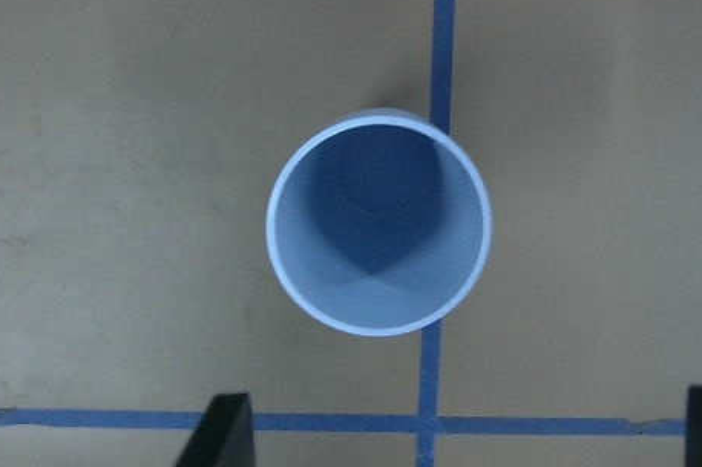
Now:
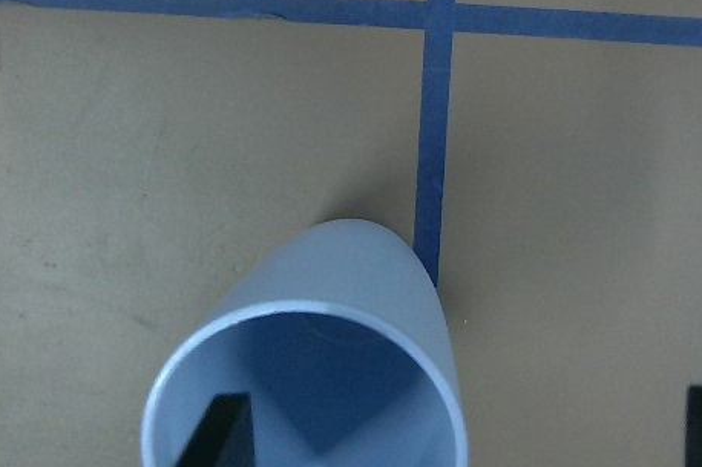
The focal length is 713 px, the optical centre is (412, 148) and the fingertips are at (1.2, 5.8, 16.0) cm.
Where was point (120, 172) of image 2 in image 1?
[198, 85]
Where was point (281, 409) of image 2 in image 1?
[338, 249]
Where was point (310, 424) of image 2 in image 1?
[360, 259]
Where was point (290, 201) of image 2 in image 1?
[332, 104]
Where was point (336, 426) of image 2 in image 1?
[379, 259]
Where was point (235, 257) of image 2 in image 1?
[290, 151]
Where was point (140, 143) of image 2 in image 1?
[215, 61]
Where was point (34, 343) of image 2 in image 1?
[126, 230]
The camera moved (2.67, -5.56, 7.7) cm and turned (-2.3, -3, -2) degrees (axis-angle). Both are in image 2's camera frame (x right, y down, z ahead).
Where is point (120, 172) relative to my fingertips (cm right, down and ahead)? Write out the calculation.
Match in image 1: (198, 85)
Lens distortion: small
Corrected for the turn = (198, 85) rotated by (2.3, 3, 2) degrees = (240, 50)
Disparity in y = 50 − 172 = -122 px
Pixels from centre = 50 − 148 = -98 px
Depth = (focal length × move down − pixels from centre × move ahead) / disparity = (713 × (-5.56) − (-98) × 7.7) / (-122) = (-3964.28 − (-754.6)) / (-122) = -3209.68 / (-122) = 26.3 cm
Right of the camera = (x − centre x) × depth / focal length = (120 − 412) × 26.3 / 713 = -10.8 cm
Down from the camera = (y − centre y) × depth / focal length = (172 − 148) × 26.3 / 713 = 0.9 cm
Offset = (right, down, depth) − fingertips = (-10.8, 0.9, 26.3) − (1.2, 5.8, 16.0) = (-12.0, -4.9, 10.3) cm
Between the fingers? no
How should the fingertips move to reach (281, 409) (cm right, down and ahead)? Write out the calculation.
Match in image 1: (338, 249)
Lens distortion: small
Corrected for the turn = (338, 249) rotated by (2.3, 3, 2) degrees = (373, 218)
Disparity in y = 218 − 409 = -191 px
Pixels from centre = 218 − 148 = 70 px
Depth = (focal length × move down − pixels from centre × move ahead) / disparity = (713 × (-5.56) − 70 × 7.7) / (-191) = (-3964.28 − 539) / (-191) = -4503.28 / (-191) = 23.6 cm
Right of the camera = (x − centre x) × depth / focal length = (281 − 412) × 23.6 / 713 = -4.3 cm
Down from the camera = (y − centre y) × depth / focal length = (409 − 148) × 23.6 / 713 = 8.6 cm
Offset = (right, down, depth) − fingertips = (-4.3, 8.6, 23.6) − (1.2, 5.8, 16.0) = (-5.5, 2.8, 7.6) cm
Between the fingers? no
